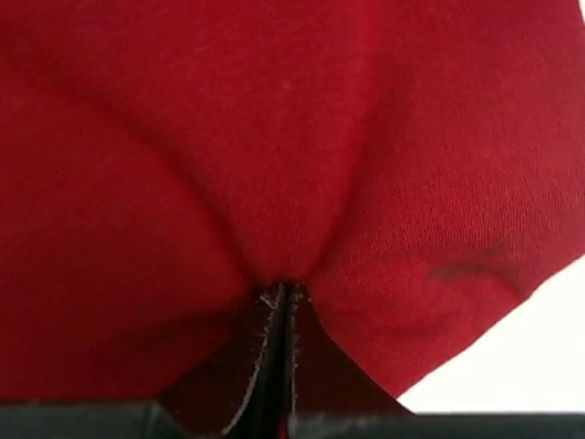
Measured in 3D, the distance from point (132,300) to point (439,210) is 2.8 inches.
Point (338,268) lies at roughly 5.5 inches from the camera.
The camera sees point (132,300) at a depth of 5.1 inches.
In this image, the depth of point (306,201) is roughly 5.3 inches.
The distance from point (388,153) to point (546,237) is 1.9 inches.
